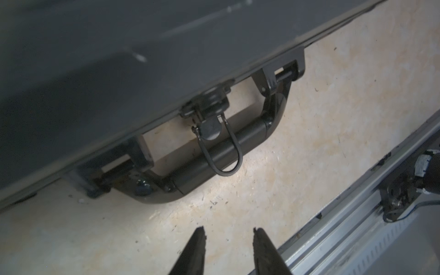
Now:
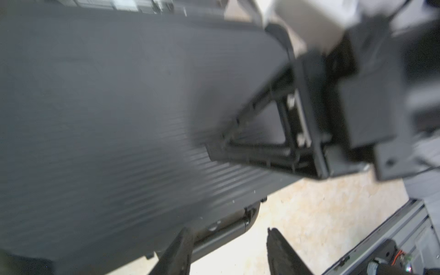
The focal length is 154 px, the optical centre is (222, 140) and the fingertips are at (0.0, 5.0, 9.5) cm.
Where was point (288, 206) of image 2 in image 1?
[325, 96]
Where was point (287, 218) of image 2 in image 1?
[322, 114]
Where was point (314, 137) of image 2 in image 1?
out of view
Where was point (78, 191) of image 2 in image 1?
out of view
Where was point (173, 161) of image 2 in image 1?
out of view
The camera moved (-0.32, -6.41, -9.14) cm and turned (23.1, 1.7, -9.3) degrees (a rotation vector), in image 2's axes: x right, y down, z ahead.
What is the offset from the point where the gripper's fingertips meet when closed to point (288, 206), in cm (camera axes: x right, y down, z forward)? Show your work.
Match in image 1: (325, 96)
Lens distortion: small, but non-square pixels can throw off triangulation
Estimated depth ≈ 27.4 cm
Right of the camera ≈ 11.7 cm
Down from the camera ≈ 11.0 cm
From the fingertips = (right, down, depth) - fingertips = (11.7, 11.0, 27.4) - (0.0, 5.0, 9.5) = (11.7, 6.0, 17.9) cm
Would the fingertips close on that exact spot? no
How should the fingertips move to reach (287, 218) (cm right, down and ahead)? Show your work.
Match in image 1: (322, 114)
Lens distortion: small
Without the rotation = (322, 114) rotated by (-23.1, -1.7, 9.3) degrees = (317, 193)
Parallax in x = 317 - 287 = 30 px
Pixels from centre = 317 - 222 = 95 px
Depth = (focal length * move right - pixels from centre * move ahead) / parallax = (154 * (-0.32) - 95 * (-9.14)) / 30 = (-49.28 - (-868.3)) / 30 = 819.02 / 30 = 27.3 cm
Right of the camera ≈ 11.5 cm
Down from the camera ≈ 13.0 cm
From the fingertips = (right, down, depth) - fingertips = (11.5, 13.0, 27.3) - (0.0, 5.0, 9.5) = (11.5, 8.0, 17.8) cm
Would the fingertips close on that exact spot? no
